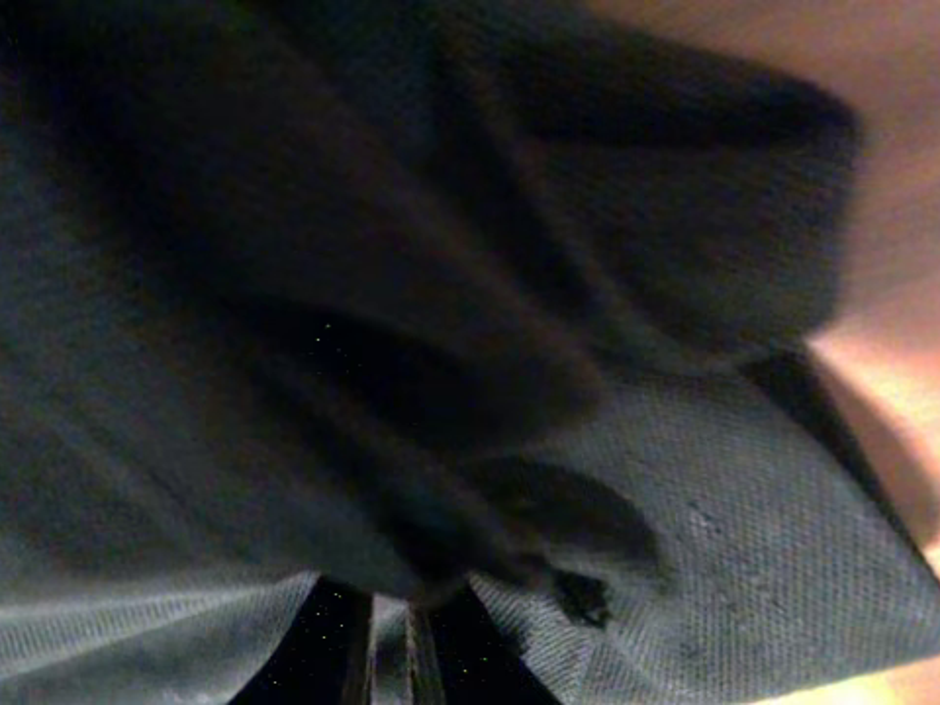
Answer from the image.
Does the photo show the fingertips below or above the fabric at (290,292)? Below.
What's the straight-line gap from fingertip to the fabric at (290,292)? About 4.9 cm.
